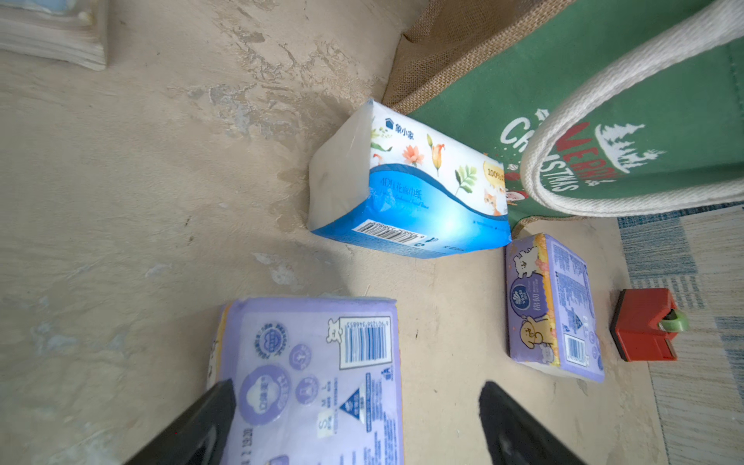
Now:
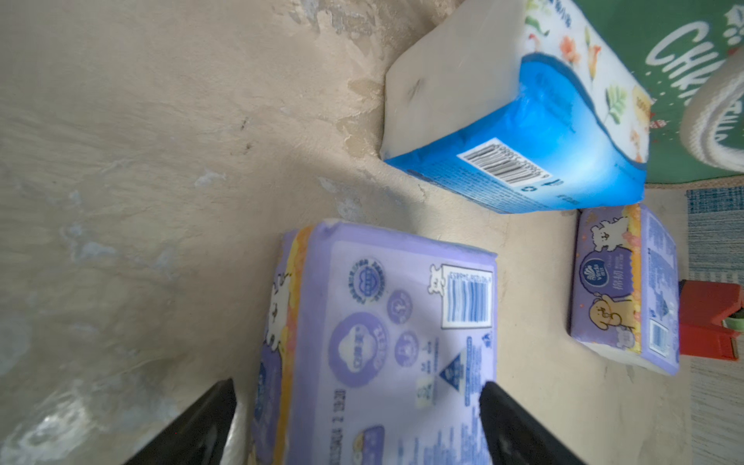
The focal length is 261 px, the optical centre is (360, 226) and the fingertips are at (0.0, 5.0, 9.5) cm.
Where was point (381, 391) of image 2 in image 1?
[285, 426]
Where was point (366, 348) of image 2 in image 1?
[271, 393]
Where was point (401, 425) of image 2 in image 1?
[304, 453]
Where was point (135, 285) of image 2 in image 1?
[92, 366]
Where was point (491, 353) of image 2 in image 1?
[393, 384]
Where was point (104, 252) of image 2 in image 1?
[66, 342]
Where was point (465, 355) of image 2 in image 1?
[364, 389]
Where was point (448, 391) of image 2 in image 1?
[349, 420]
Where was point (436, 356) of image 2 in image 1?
[336, 392]
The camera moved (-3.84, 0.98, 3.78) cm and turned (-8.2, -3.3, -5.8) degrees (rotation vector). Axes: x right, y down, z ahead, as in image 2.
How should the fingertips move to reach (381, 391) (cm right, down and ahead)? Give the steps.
Same point in image 1: (285, 426)
Lens distortion: small
Without the rotation = (285, 426) rotated by (8.2, 3.3, 5.8) degrees = (291, 363)
Shift in x = 291 - 381 = -90 px
Pixels from centre = 291 - 360 = -69 px
Depth = (focal length · move right - pixels from centre · move ahead) / shift = (261 · (-3.84) - (-69) · 3.78) / (-90) = (-1002.24 - (-260.82)) / (-90) = -741.42 / (-90) = 8.2 cm
Right of the camera ≈ 0.7 cm
Down from the camera ≈ 4.9 cm
From the fingertips = (right, down, depth) - fingertips = (0.7, 4.9, 8.2) - (0.0, 5.0, 9.5) = (0.7, -0.1, -1.3) cm
Between the fingers? yes
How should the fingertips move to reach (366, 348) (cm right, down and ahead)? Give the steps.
Same point in image 1: (271, 393)
Lens distortion: small
Without the rotation = (271, 393) rotated by (8.2, 3.3, 5.8) degrees = (280, 334)
Shift in x = 280 - 366 = -86 px
Pixels from centre = 280 - 360 = -80 px
Depth = (focal length · move right - pixels from centre · move ahead) / shift = (261 · (-3.84) - (-80) · 3.78) / (-86) = (-1002.24 - (-302.4)) / (-86) = -699.84 / (-86) = 8.1 cm
Right of the camera ≈ 0.2 cm
Down from the camera ≈ 3.6 cm
From the fingertips = (right, down, depth) - fingertips = (0.2, 3.6, 8.1) - (0.0, 5.0, 9.5) = (0.2, -1.4, -1.4) cm
Between the fingers? no
